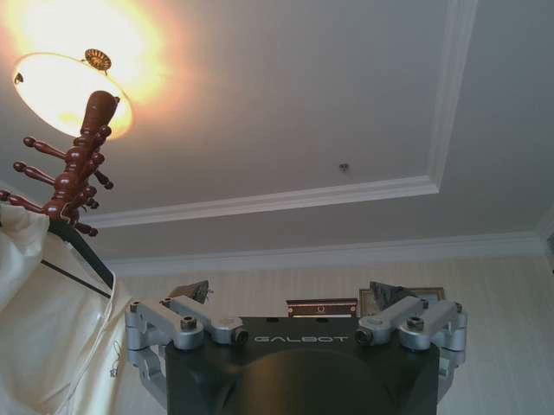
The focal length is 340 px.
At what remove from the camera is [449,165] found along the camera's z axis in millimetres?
2490

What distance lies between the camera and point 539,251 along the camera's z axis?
323.3 cm

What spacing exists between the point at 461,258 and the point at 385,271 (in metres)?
0.76

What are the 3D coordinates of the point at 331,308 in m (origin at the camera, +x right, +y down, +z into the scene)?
(0.594, 1.024, 3.513)

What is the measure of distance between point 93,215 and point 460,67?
3664 mm

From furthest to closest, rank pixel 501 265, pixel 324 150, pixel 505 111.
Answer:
pixel 501 265, pixel 324 150, pixel 505 111

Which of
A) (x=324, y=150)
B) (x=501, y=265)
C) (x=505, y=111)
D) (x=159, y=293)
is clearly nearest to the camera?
(x=505, y=111)

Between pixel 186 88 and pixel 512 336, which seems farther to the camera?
pixel 512 336

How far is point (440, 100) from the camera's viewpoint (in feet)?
6.85

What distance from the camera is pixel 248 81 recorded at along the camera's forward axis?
206.7cm

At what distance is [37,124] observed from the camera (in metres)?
2.50

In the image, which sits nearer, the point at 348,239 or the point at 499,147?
the point at 499,147

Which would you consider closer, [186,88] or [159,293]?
[186,88]

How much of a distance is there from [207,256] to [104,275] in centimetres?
348.9

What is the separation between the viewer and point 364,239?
3624 millimetres

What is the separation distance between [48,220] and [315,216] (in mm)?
2645

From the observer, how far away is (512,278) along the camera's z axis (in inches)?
125.82

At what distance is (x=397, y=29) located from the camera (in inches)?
67.81

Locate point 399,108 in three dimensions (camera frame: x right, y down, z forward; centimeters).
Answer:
(81.2, -65.6, 218.2)

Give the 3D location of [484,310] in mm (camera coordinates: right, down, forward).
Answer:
(1966, 946, 3138)

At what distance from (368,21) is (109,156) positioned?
2.21 meters

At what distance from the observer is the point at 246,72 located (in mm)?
2004

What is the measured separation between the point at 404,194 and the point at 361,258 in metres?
1.10
